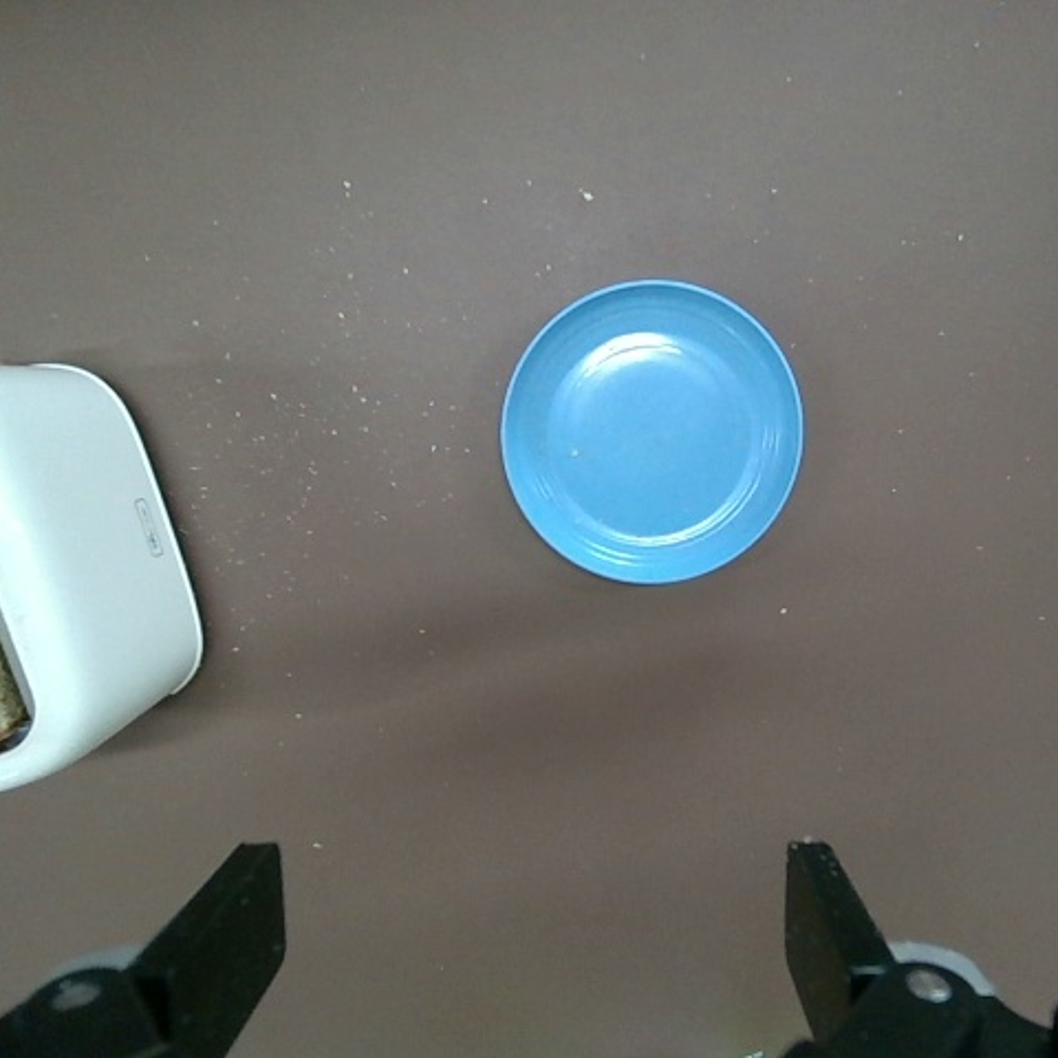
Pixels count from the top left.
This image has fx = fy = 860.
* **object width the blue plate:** 0.198m
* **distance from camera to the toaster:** 0.463m
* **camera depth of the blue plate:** 0.575m
